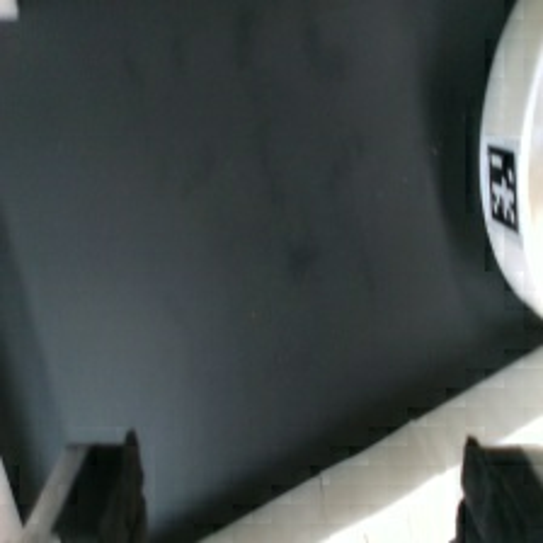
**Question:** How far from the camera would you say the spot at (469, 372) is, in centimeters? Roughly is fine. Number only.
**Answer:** 20

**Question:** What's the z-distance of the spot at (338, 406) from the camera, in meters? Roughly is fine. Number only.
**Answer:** 0.20

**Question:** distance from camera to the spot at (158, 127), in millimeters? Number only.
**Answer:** 178

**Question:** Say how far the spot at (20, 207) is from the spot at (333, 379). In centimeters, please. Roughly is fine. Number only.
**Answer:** 16

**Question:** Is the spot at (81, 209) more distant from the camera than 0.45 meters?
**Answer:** no

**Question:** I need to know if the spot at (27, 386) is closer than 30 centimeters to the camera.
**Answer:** yes

